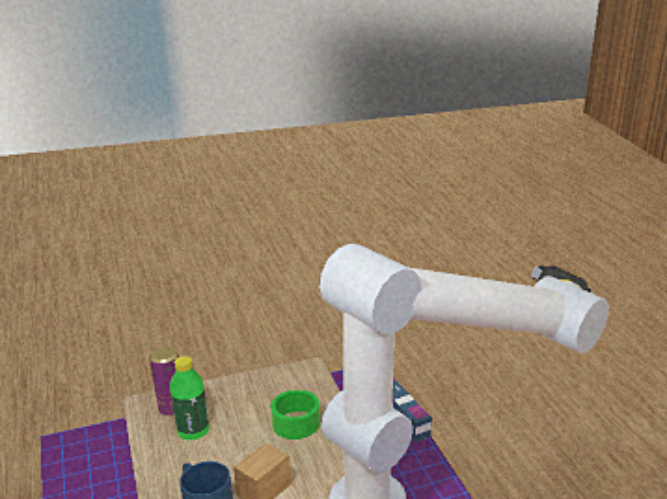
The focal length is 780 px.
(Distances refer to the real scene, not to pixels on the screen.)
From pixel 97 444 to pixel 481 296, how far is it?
0.797 m

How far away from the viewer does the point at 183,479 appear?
129.6 centimetres

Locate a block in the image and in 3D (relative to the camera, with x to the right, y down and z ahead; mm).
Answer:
(263, 475), at (-116, 381, 1298)

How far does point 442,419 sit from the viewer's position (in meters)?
2.855

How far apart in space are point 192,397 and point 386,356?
475 mm

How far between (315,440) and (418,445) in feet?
0.642

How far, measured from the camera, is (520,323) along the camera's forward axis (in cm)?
119.6

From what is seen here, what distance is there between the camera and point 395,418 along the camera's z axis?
1.170 m

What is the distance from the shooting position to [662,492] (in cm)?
246.6

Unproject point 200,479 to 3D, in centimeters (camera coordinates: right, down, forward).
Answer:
(-22.5, 39.4, 133.2)

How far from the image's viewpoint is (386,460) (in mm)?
1192

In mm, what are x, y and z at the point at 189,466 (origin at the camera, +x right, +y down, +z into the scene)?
(-242, 369, 1325)

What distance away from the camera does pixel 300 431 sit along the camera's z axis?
1.468 meters

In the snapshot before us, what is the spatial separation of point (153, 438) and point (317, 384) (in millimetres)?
341

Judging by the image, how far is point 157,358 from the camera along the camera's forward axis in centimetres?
150.0
